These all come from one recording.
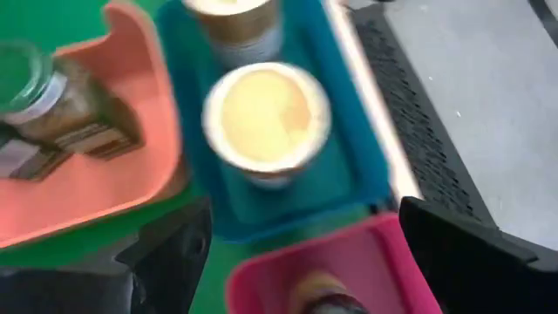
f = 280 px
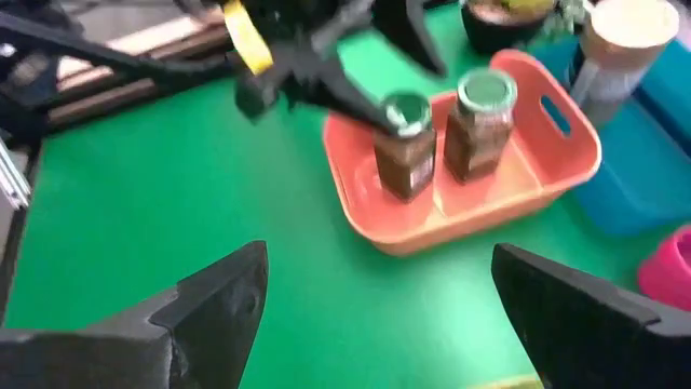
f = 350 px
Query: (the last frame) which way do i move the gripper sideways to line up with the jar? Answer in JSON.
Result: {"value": "right"}
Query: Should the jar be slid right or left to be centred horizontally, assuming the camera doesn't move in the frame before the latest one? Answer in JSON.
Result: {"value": "right"}
